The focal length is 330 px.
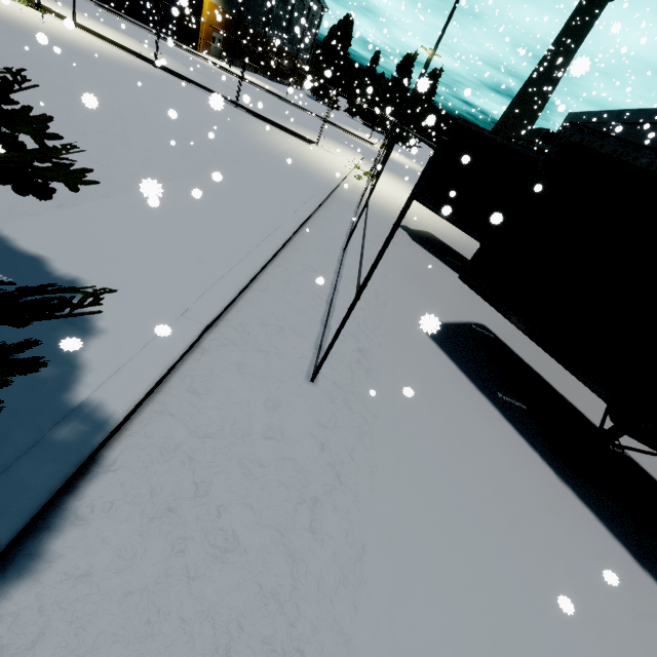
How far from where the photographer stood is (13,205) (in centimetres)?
477

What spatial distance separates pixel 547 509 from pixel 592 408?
14.5 ft

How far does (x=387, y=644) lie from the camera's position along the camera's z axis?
2645 millimetres

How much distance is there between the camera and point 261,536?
9.07ft

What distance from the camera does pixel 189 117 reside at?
43.0 ft

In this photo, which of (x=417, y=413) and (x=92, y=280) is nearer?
(x=92, y=280)

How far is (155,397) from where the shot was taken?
3.36 metres

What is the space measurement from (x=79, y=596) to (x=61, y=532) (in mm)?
449

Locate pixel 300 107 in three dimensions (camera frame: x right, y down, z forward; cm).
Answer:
(-322, -2523, 3747)

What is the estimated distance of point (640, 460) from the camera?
21.6 ft

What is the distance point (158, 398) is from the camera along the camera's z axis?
3.36 metres

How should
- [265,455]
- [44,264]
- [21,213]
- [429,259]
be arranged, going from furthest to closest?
[429,259], [21,213], [44,264], [265,455]

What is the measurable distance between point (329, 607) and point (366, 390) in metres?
2.62

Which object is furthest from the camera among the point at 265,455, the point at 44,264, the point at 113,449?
the point at 44,264

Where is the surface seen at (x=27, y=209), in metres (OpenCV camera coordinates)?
(-4.42, -1.74, 4.82)

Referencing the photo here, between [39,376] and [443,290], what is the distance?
30.2 feet

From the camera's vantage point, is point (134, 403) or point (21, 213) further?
point (21, 213)

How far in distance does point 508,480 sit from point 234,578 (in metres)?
3.91

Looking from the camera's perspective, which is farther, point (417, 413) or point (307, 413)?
point (417, 413)

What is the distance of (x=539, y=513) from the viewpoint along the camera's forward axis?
14.4 ft

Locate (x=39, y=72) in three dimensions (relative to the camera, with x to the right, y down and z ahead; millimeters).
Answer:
(-8769, -7773, 9969)

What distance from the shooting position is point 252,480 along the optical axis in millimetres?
3092

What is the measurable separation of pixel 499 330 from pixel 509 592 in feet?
22.5
